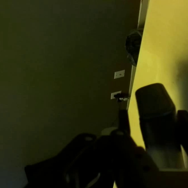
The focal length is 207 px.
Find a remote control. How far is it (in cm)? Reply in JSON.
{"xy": [157, 123], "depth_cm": 15.3}
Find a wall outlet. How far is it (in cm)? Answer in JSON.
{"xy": [116, 95], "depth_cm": 203.2}
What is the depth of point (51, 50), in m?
1.502
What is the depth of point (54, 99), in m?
1.699
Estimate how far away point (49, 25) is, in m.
1.419
